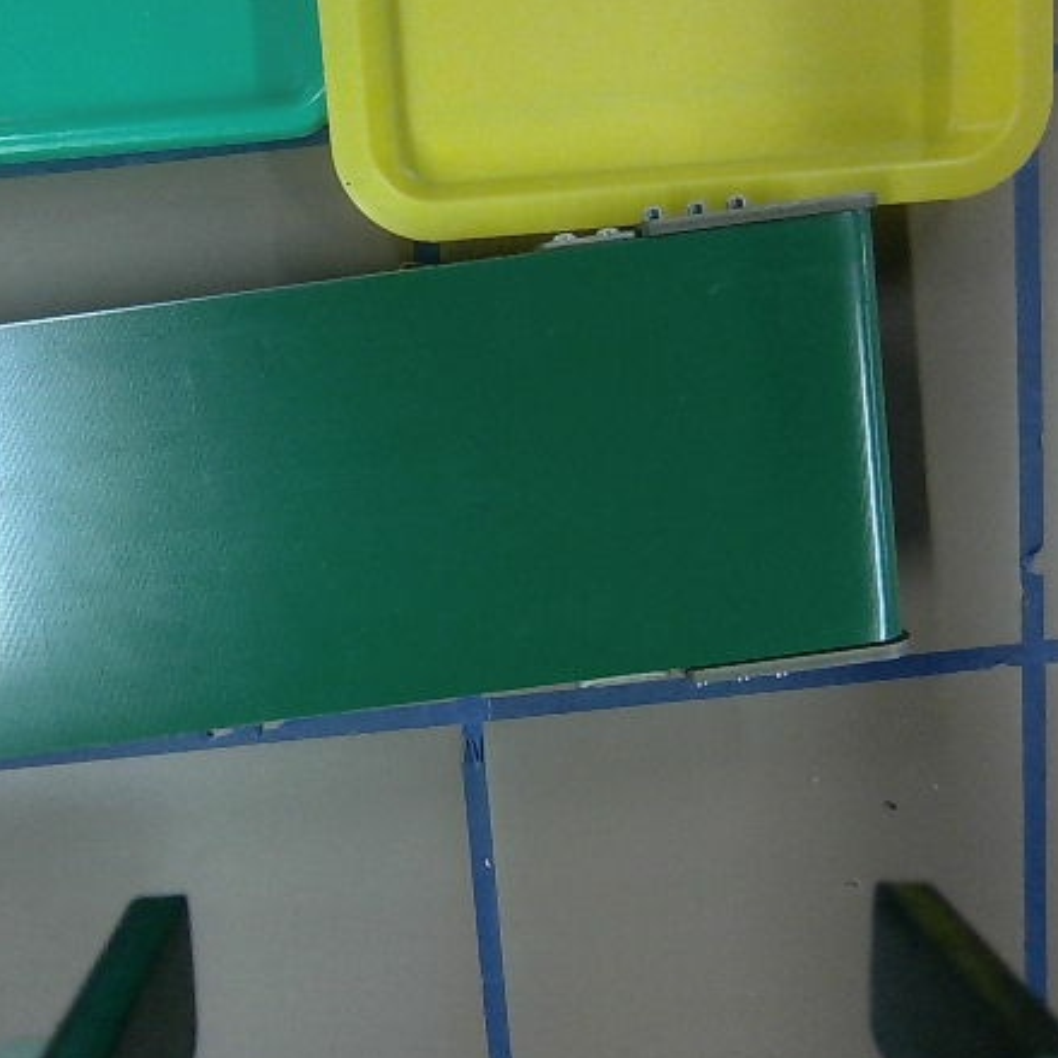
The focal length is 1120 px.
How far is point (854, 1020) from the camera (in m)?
0.50
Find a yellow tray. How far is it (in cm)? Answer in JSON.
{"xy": [525, 80], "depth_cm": 43.3}
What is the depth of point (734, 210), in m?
0.37
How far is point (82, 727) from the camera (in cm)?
39.9
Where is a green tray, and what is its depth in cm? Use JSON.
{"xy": [590, 462], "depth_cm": 38.7}
